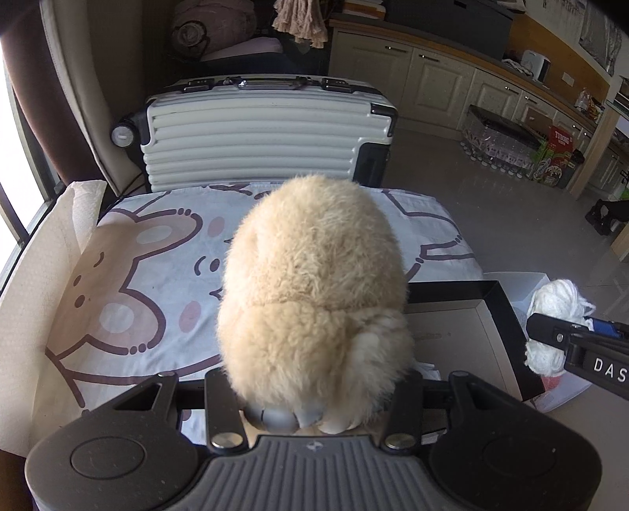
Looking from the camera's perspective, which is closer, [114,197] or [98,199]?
[98,199]

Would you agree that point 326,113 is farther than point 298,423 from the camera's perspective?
Yes

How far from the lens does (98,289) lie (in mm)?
379

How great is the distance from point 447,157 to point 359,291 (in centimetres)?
139.8

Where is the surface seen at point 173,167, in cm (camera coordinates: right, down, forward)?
(-27.7, -23.5, 49.6)

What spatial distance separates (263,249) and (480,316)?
423 millimetres

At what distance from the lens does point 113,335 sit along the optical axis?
1.109 feet

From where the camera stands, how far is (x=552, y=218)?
1.050m

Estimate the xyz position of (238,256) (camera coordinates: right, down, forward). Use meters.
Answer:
(-0.028, -0.011, 0.106)

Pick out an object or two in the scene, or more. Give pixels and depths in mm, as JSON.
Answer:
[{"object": "yarn", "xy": [554, 310], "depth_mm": 149}, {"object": "beige plush toy", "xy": [314, 286], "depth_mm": 92}]

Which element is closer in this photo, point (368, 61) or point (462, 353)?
point (462, 353)

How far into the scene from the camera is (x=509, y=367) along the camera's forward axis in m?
0.340

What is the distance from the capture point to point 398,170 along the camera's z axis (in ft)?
3.362

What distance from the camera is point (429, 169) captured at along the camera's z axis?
107.3 centimetres

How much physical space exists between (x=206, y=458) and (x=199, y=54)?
80.2 centimetres

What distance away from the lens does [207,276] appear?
41.0 cm

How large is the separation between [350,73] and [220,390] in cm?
141.3

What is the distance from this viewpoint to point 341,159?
1.765 feet
